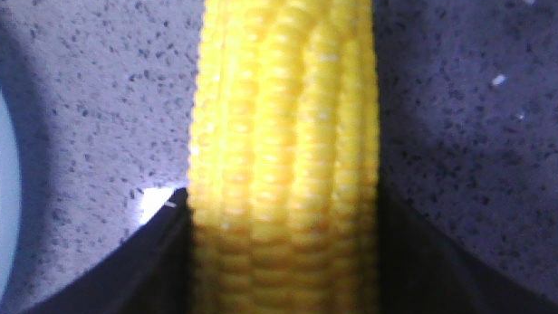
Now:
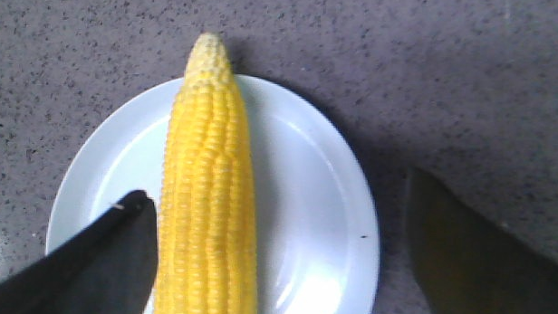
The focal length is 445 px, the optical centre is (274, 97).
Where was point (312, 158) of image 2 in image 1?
out of view
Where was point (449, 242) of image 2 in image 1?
on the gripper
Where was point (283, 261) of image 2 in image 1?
out of view
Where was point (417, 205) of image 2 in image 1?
on the gripper
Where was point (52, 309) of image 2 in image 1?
on the gripper
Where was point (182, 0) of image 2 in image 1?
out of view
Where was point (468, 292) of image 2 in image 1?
on the gripper
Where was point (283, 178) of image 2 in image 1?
out of view
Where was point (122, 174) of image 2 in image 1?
out of view
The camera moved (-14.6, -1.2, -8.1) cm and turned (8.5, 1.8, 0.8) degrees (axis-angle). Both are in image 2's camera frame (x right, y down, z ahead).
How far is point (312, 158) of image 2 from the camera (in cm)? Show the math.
Same point in image 1: out of view, so can't triangulate
Estimated depth ≈ 24.8 cm
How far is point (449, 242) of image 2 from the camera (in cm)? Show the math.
Same point in image 1: it moves with the camera, so can't triangulate
Estimated depth ≈ 9.2 cm
